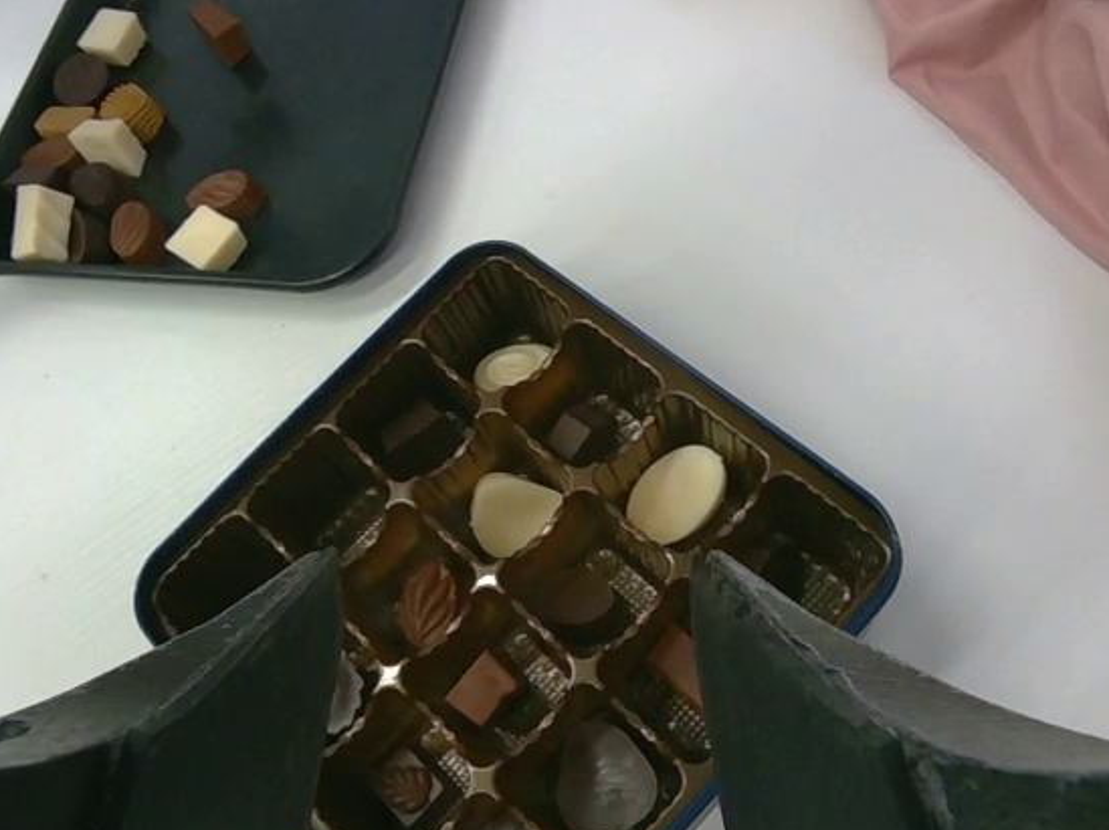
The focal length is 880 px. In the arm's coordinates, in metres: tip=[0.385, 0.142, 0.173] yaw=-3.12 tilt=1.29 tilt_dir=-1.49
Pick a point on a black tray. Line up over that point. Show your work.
Black tray: pixel (310, 118)
Going straight down, the gripper lands at: (598, 683)
Offset right in the picture ≈ -0.140 m
Offset up in the picture ≈ 0.289 m
Picture right, in the arm's axes = (cos(yaw), sin(yaw)) = (cos(-3.12), sin(-3.12)) = (-1.000, -0.022)
Picture up, in the arm's axes = (-sin(yaw), cos(yaw)) = (0.022, -1.000)
Move = offset right × picture right + offset up × picture up = -0.140 × (-1.000, -0.022) + 0.289 × (0.022, -1.000) = (0.146, -0.286) m
Goal = tip + move = (0.385, 0.142) + (0.146, -0.286) = (0.531, -0.144) m
Length of the move = √(0.146² + (-0.286)²) = 0.321 m
Lined up to begin with (within 0.02 m)? 0.321 ≥ 0.02, so no
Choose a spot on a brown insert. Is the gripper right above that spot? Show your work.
Brown insert: pixel (316, 501)
Going straight down, the gripper lands at: (598, 683)
Offset right in the picture ≈ -0.102 m
Offset up in the picture ≈ 0.070 m
Picture right, in the arm's axes = (cos(yaw), sin(yaw)) = (cos(-3.12), sin(-3.12)) = (-1.000, -0.022)
Picture up, in the arm's axes = (-sin(yaw), cos(yaw)) = (0.022, -1.000)
Move = offset right × picture right + offset up × picture up = -0.102 × (-1.000, -0.022) + 0.070 × (0.022, -1.000) = (0.104, -0.068) m
Goal = tip + move = (0.385, 0.142) + (0.104, -0.068) = (0.489, 0.074) m
Length of the move = √(0.104² + (-0.068)²) = 0.124 m
Lined up (within 0.02 m)? 0.124 ≥ 0.02, so no
